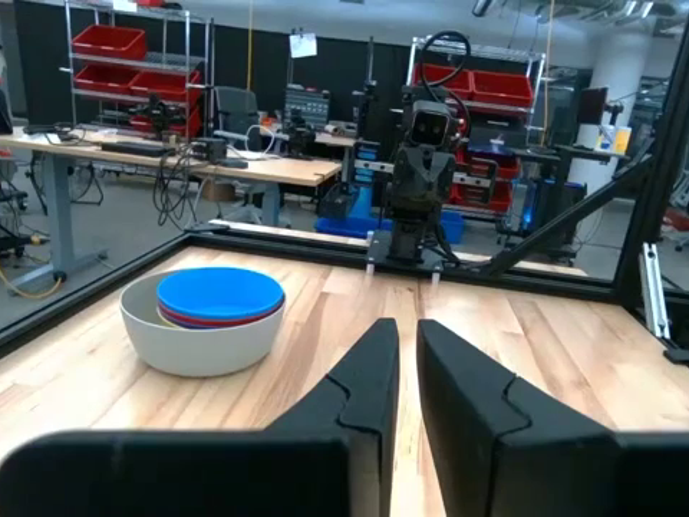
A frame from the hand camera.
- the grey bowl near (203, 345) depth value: 410 millimeters
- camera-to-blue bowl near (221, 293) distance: 502 millimeters
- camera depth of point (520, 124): 4490 millimeters
